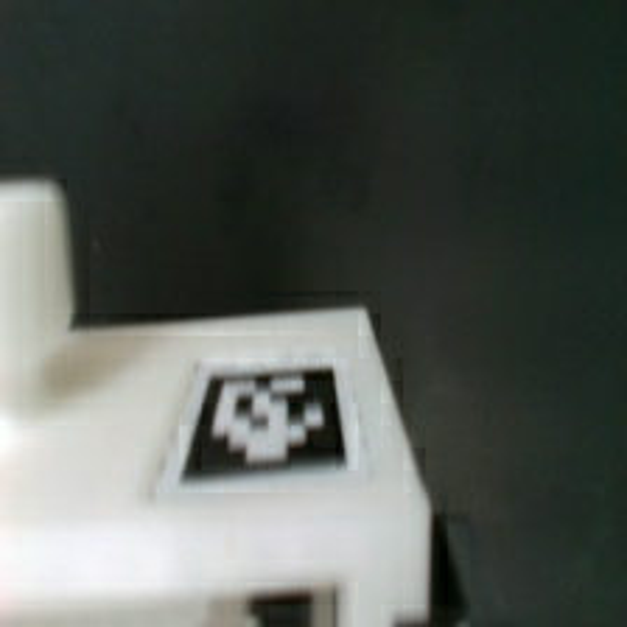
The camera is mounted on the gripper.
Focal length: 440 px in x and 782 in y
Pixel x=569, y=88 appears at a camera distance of 12.5 centimetres.
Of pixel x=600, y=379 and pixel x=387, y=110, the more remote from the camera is pixel x=600, y=379.
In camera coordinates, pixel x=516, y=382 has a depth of 14.3 centimetres.
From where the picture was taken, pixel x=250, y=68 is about 11.9 centimetres away.
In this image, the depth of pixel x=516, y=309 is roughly 13.8 centimetres.
